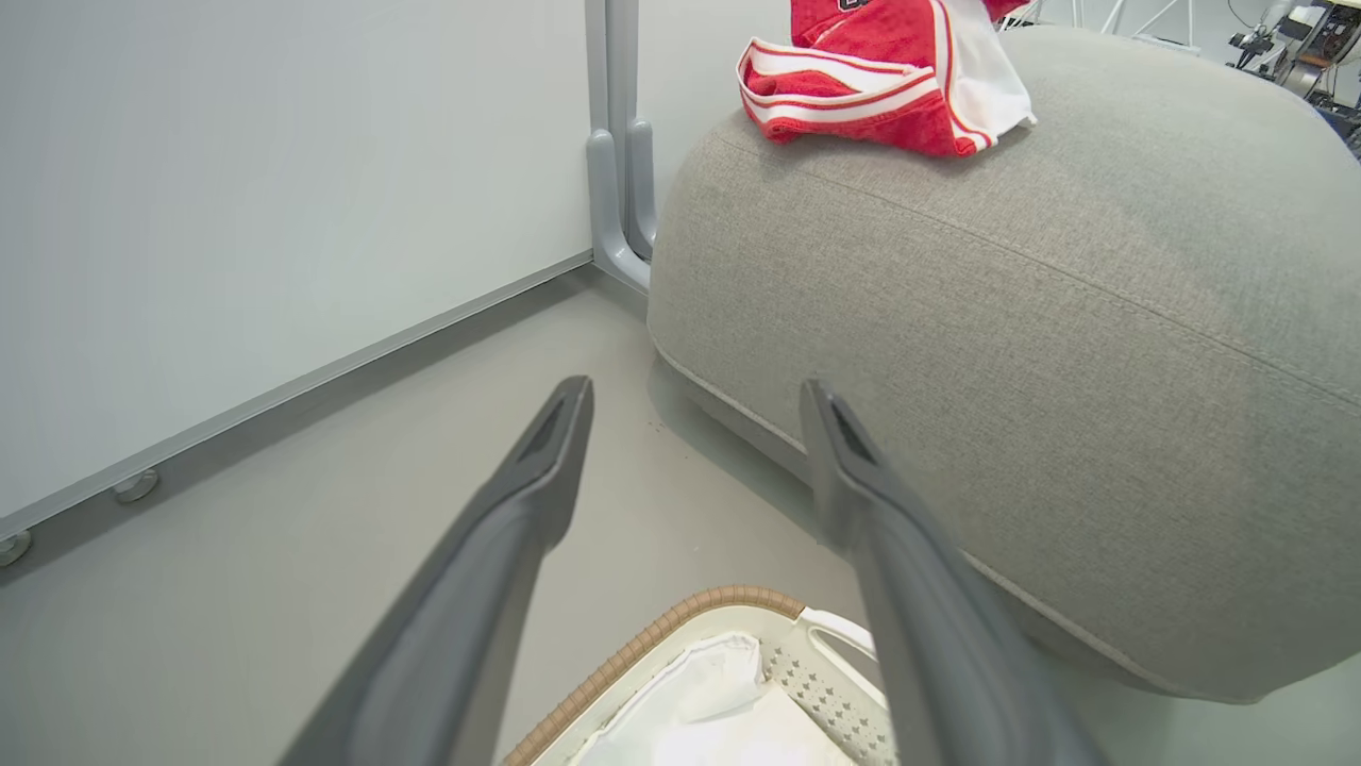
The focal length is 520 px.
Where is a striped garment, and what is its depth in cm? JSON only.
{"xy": [881, 92], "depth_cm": 33.5}
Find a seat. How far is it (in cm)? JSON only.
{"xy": [1020, 320], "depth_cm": 30.3}
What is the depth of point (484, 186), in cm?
58.3
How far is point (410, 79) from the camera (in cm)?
47.3
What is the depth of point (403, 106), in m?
0.48
